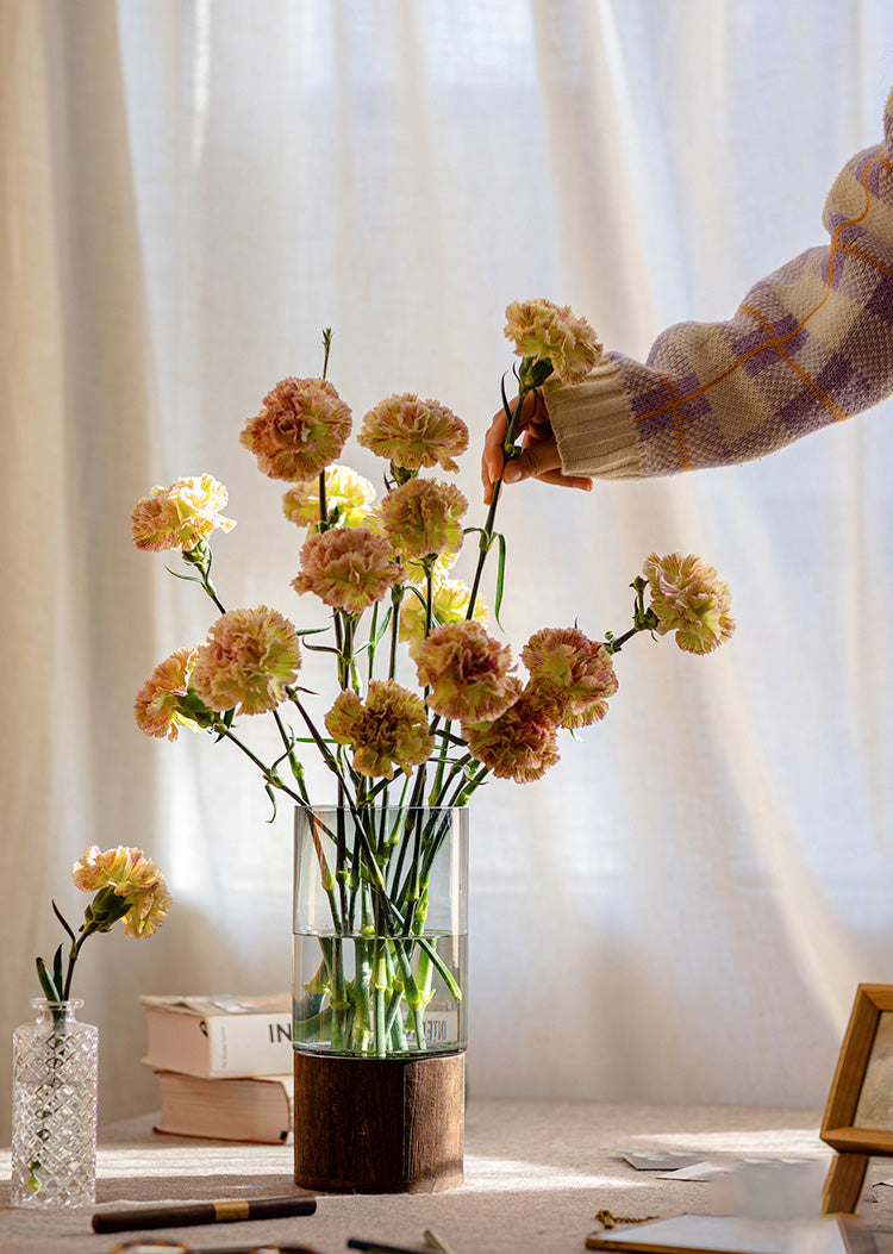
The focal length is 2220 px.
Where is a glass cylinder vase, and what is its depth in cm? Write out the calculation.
Position in the image: (379, 998)
Edge pixels: (379, 1190), (382, 806)
Size in the image = √((382 - 379)² + (1190 - 806)²) = 384 px
Actual size ≈ 25.1 cm
Distance = focal length × actual size / size in the image = 2220 × 25.1 / 384 = 145.1 cm
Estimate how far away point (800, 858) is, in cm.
196.0
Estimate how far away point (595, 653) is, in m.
1.424
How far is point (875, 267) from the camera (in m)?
1.475
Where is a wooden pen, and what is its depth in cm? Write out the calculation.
Position in the image: (198, 1214)
Edge pixels: (93, 1222), (313, 1204)
Size in the image = √((313 - 93)² + (1222 - 1204)²) = 221 px
Actual size ≈ 13.2 cm
Distance = focal length × actual size / size in the image = 2220 × 13.2 / 221 = 132.6 cm
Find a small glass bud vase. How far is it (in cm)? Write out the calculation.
Position in the image: (54, 1108)
Edge pixels: (54, 1205), (56, 1002)
Size in the image = √((56 - 54)² + (1205 - 1002)²) = 203 px
Actual size ≈ 13.2 cm
Distance = focal length × actual size / size in the image = 2220 × 13.2 / 203 = 144.4 cm
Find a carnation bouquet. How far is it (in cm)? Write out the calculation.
Position in the image: (372, 663)
Edge pixels: (353, 1052), (510, 306)
Size in the image = √((510 - 353)² + (1052 - 306)²) = 762 px
Actual size ≈ 49.6 cm
Distance = focal length × actual size / size in the image = 2220 × 49.6 / 762 = 144.5 cm
